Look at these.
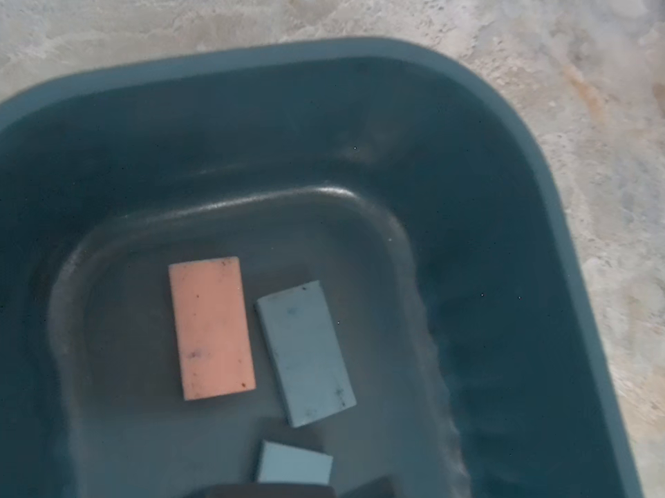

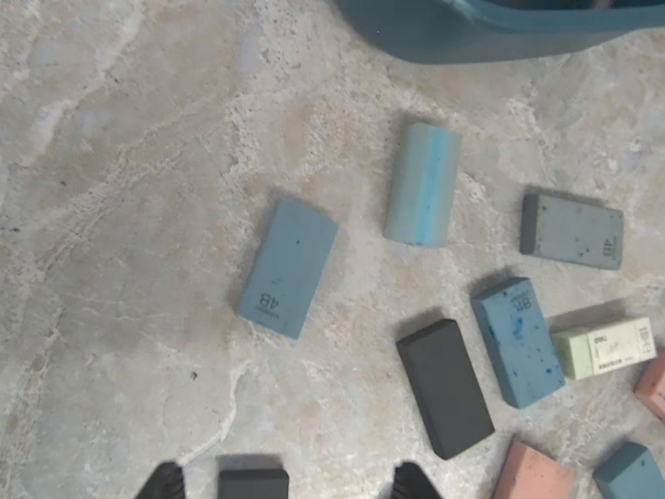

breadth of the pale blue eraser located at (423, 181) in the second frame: 2.4 centimeters
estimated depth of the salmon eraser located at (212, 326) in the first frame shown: 15.8 centimeters
